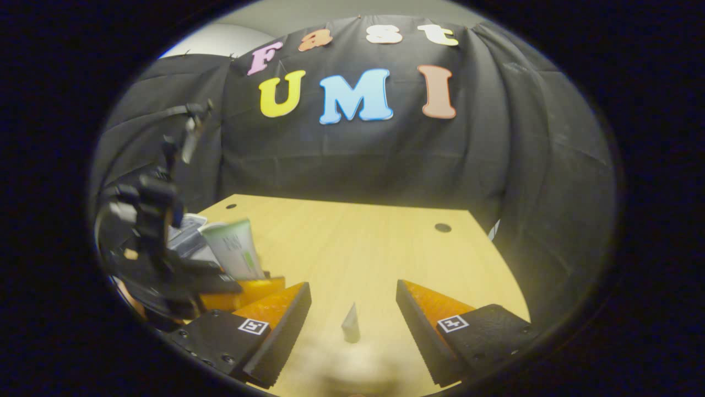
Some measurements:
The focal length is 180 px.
(1) How far is the spot at pixel x=486, y=163 from me, looking through this camera?
Solution: 54.7 centimetres.
(2) Which is nearer in depth, the spot at pixel x=363, y=277 or the spot at pixel x=412, y=82?
Solution: The closer one is the spot at pixel x=363, y=277.
(3) The spot at pixel x=342, y=246 or the spot at pixel x=266, y=151, which one's closer?
Solution: Closer: the spot at pixel x=342, y=246
(4) Which of these two is further from the camera: the spot at pixel x=383, y=191, the spot at pixel x=411, y=118?
Solution: The spot at pixel x=383, y=191 is further away.
(5) distance from the spot at pixel x=486, y=163 to the spot at pixel x=412, y=82?
Solution: They're about 47.9 centimetres apart.
